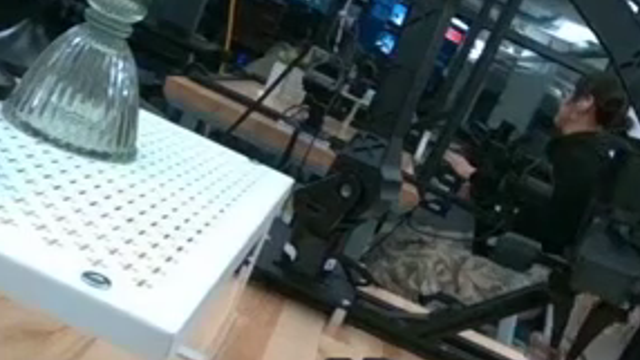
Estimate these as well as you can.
The distance between the lens and the spot at (486, 345) is 85.1 centimetres.
The depth of the spot at (589, 323) is 66.6 centimetres.
In this photo, of the spot at (300, 191) and the spot at (227, 247), the more distant one is the spot at (300, 191).
In this image, the depth of the spot at (410, 108) is roughly 73.1 centimetres.
